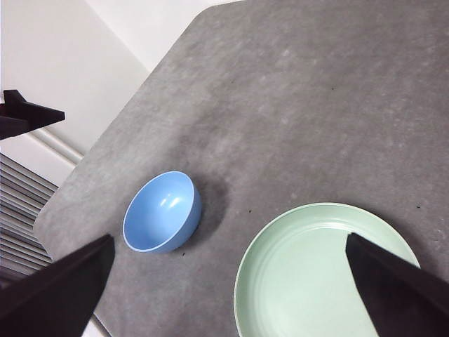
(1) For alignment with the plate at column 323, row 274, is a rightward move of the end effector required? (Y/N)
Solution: Y.
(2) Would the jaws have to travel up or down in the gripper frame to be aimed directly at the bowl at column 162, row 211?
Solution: Down.
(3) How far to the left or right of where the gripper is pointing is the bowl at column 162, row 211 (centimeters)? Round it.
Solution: 11 cm to the left.
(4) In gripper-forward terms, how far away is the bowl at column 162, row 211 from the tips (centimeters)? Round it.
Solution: About 37 cm.
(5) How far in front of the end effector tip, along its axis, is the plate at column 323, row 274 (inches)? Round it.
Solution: About 7 in.
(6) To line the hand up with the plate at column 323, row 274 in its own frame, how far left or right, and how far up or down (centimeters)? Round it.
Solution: 10 cm to the right, 17 cm down.
